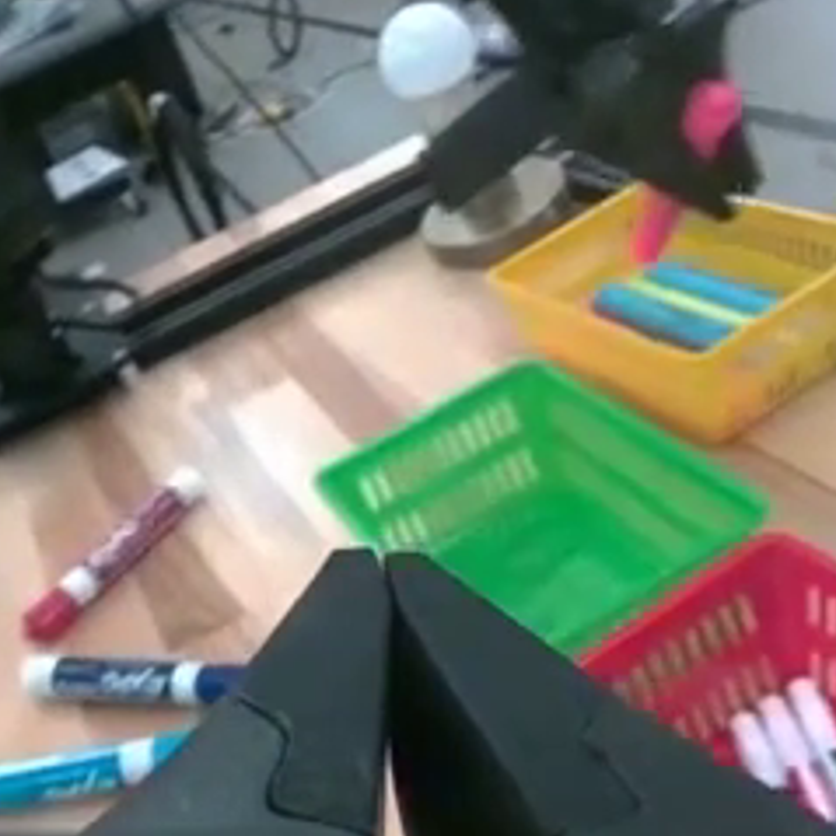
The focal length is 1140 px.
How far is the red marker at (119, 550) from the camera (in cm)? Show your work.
Actual size: about 12.0 cm
Edge pixels: (28, 637), (198, 476)
Apparent size = sqrt((198 - 28)^2 + (637 - 476)^2) = 234 px
Depth = focal length * actual size / apparent size = 1140 * 12.0 / 234 = 58.5 cm
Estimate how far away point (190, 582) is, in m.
0.535
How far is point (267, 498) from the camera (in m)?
0.572
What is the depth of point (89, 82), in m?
1.175
